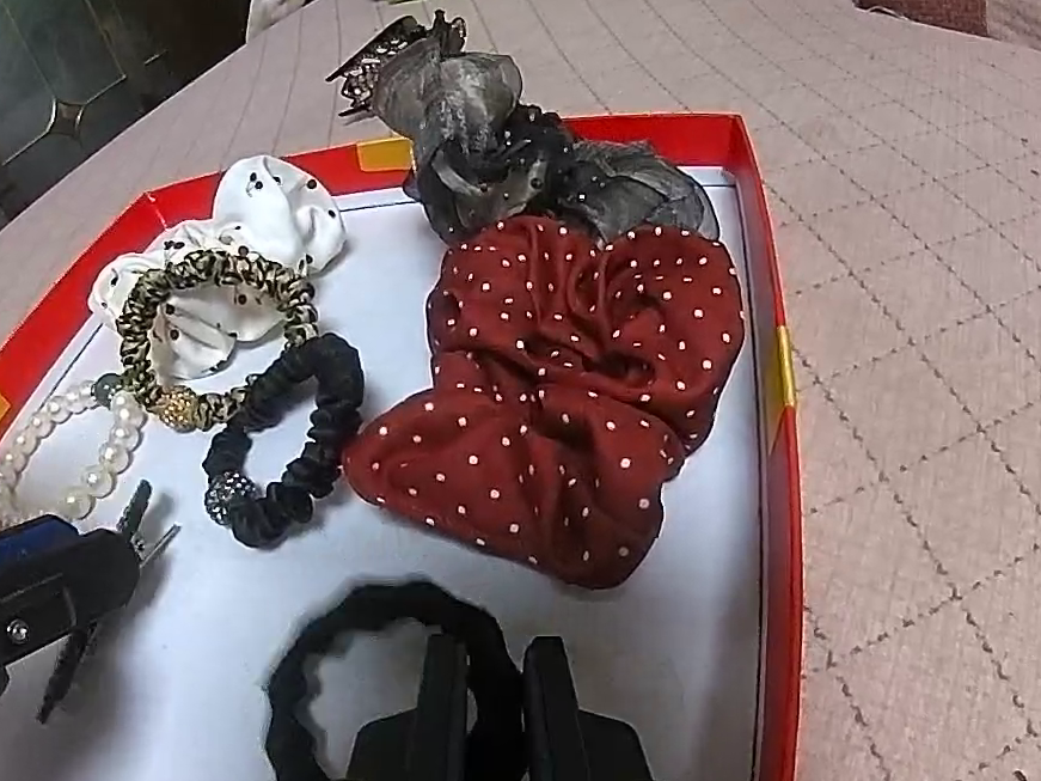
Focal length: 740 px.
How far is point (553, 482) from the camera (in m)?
0.135
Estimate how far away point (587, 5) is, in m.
0.415
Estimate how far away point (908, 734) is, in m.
0.118
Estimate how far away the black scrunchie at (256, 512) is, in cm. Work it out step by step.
Physical size ≈ 5.3 cm
Edges: (231, 529), (349, 345)
Apparent size = sqrt((349 - 231)^2 + (529 - 345)^2) = 219 px
Distance from the camera = focal length * physical size / apparent size = 740 * 5.3 / 219 = 17.9 cm
